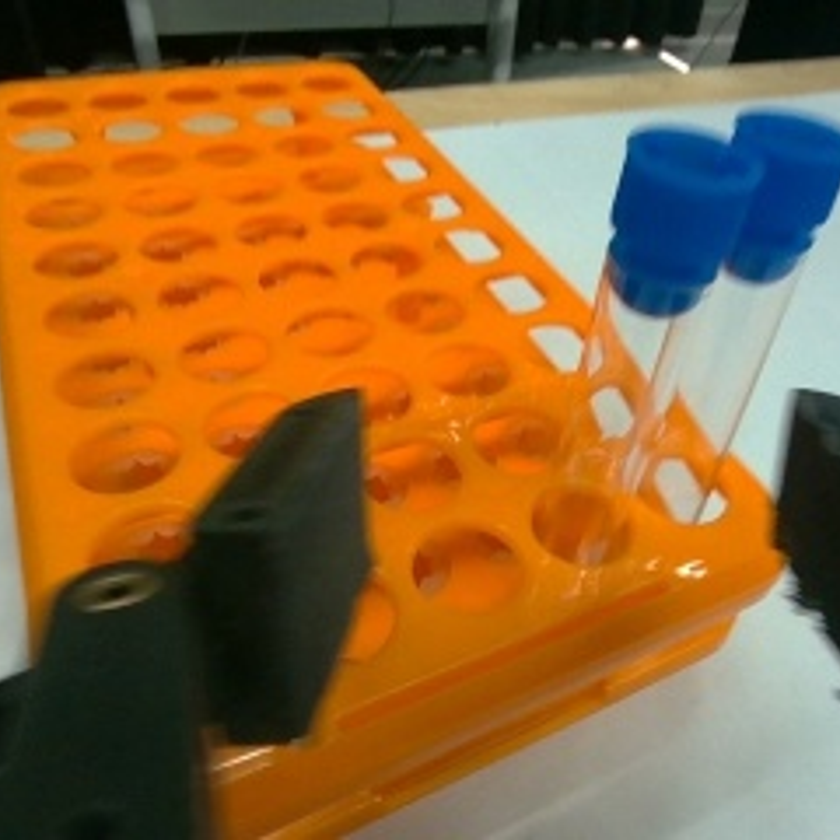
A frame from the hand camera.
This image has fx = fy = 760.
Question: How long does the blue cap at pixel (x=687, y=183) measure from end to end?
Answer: 2.3 centimetres

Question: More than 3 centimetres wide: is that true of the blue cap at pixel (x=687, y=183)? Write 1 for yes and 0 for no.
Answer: 0

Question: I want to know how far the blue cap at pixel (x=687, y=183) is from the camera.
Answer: 8.4 centimetres

